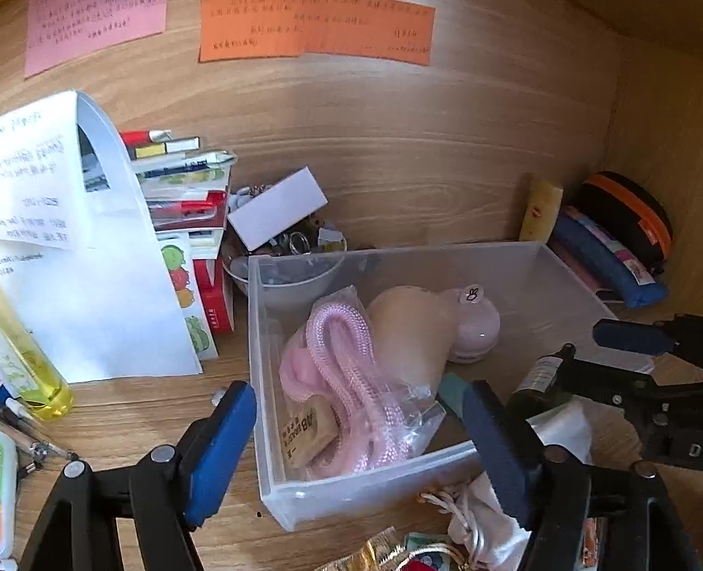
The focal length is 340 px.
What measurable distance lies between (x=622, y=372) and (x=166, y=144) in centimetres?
31.7

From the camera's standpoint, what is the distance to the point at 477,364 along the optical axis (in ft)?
0.855

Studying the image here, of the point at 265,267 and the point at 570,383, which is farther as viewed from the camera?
the point at 265,267

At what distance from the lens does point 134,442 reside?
183 mm

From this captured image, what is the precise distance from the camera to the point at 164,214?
0.172m

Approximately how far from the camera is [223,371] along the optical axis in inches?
9.53

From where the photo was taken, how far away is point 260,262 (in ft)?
0.752

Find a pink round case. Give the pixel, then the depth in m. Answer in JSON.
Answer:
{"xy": [472, 319], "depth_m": 0.241}

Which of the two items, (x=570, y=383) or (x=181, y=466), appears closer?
(x=181, y=466)

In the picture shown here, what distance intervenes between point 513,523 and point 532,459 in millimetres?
89

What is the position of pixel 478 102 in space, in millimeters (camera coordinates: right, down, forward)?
(135, -199, 307)

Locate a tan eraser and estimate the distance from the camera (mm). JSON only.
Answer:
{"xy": [307, 431], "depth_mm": 156}

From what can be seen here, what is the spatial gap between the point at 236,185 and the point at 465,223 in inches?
10.74

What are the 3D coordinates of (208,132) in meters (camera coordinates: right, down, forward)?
(-0.125, -0.135, 0.257)

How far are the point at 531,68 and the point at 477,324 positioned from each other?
0.308m

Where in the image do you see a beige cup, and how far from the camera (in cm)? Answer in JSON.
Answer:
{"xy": [408, 327], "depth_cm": 20.2}

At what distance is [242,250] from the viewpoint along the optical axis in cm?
25.9

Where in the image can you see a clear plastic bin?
(371,483)

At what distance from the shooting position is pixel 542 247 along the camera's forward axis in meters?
0.275

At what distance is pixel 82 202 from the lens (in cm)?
9.9

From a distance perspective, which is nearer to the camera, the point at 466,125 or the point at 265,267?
the point at 265,267
